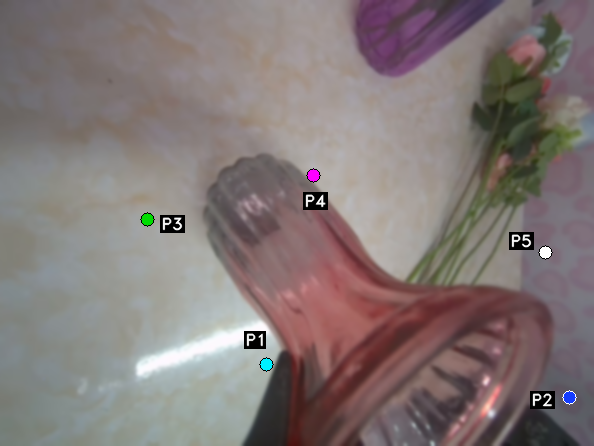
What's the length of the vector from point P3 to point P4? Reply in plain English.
6.9 in or so.
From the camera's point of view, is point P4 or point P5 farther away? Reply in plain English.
The more distant is point P5.
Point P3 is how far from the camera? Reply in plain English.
I'd estimate 8.7 in.
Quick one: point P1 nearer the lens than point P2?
Yes.
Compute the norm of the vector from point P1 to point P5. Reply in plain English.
Somewhere around 27.8 in.
